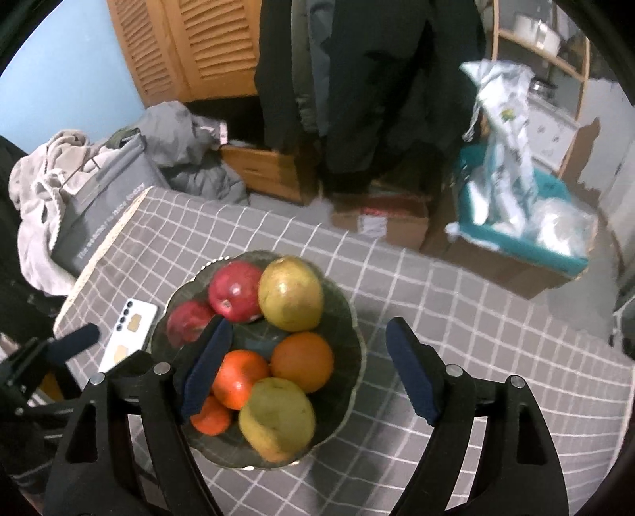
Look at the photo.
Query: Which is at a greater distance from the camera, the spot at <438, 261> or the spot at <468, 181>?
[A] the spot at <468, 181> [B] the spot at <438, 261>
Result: A
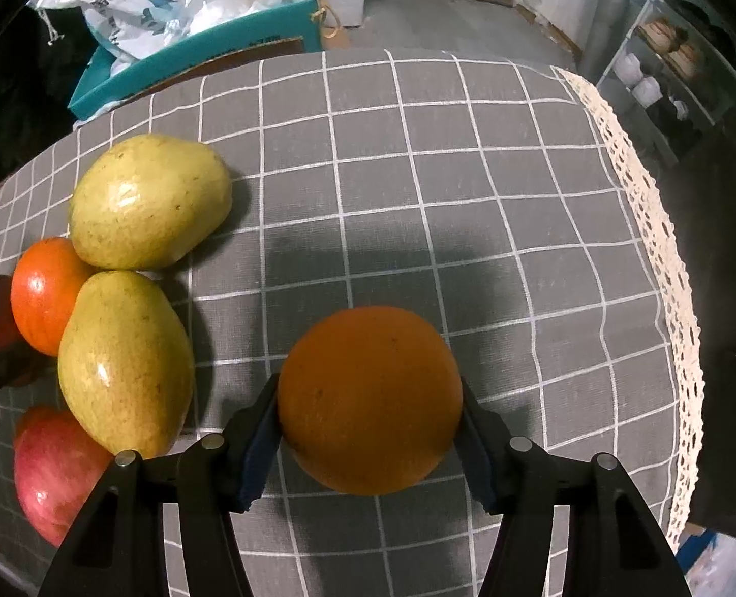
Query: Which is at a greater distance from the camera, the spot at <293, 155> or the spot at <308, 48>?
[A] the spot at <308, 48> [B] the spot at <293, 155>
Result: A
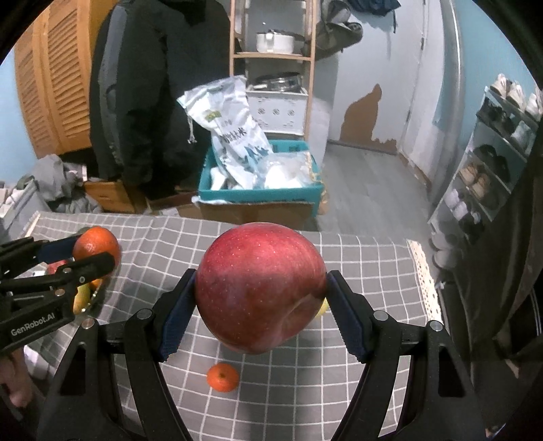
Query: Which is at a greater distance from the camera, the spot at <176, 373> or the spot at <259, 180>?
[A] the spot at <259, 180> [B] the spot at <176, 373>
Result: A
